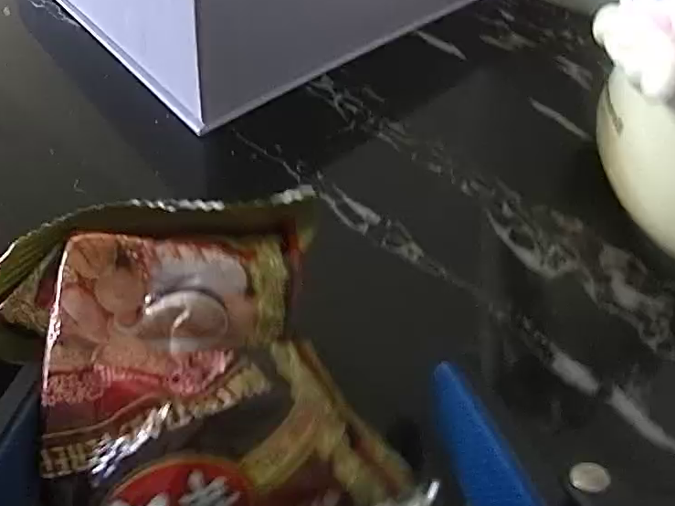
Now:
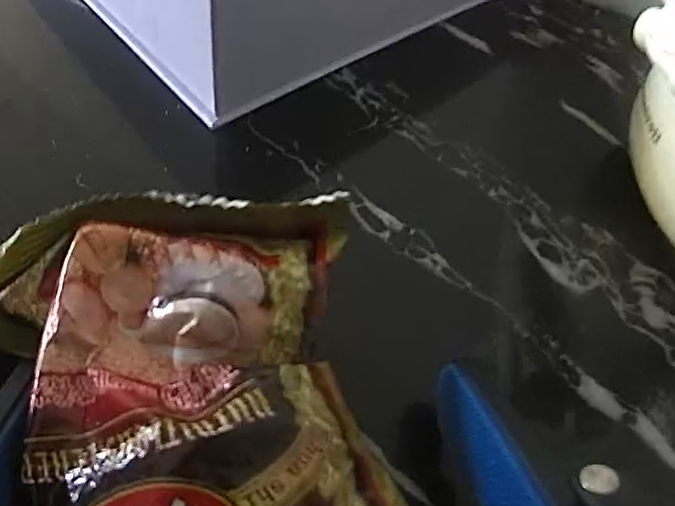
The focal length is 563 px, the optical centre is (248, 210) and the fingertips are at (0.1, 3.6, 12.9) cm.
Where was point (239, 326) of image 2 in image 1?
[227, 315]
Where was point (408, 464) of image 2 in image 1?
[399, 445]
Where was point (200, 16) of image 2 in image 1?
[185, 31]
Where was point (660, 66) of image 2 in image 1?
[617, 59]
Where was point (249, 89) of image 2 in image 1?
[234, 97]
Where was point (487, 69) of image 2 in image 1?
[463, 75]
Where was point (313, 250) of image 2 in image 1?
[286, 242]
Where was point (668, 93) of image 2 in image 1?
[626, 84]
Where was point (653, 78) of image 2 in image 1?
[615, 72]
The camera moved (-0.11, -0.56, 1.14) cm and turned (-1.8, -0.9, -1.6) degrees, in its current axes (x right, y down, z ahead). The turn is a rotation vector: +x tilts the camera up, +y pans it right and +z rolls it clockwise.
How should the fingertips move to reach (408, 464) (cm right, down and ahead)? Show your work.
Match in image 1: (399, 445)
Lens distortion: too large to triangulate
Estimated depth ≈ 11.5 cm
Right of the camera ≈ 3.6 cm
Down from the camera ≈ 5.8 cm
From the fingertips = (right, down, depth) - fingertips = (3.6, 5.8, 11.5) - (0.1, 3.6, 12.9) = (3.5, 2.2, -1.4) cm
Would the fingertips close on that exact spot? maybe
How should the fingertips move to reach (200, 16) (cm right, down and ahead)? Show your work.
Match in image 1: (185, 31)
Lens distortion: small
With the camera's turn undone = (185, 31) rotated by (1.8, 0.9, 1.6) degrees = (199, 10)
Shift in y = 10 - 16 = -6 px, too small to triangulate
Estimated depth ≈ 14.7 cm
Right of the camera ≈ -1.3 cm
Down from the camera ≈ -5.3 cm
From the fingertips = (right, down, depth) - fingertips = (-1.3, -5.3, 14.7) - (0.1, 3.6, 12.9) = (-1.4, -8.9, 1.8) cm
Would the fingertips close on that exact spot? no
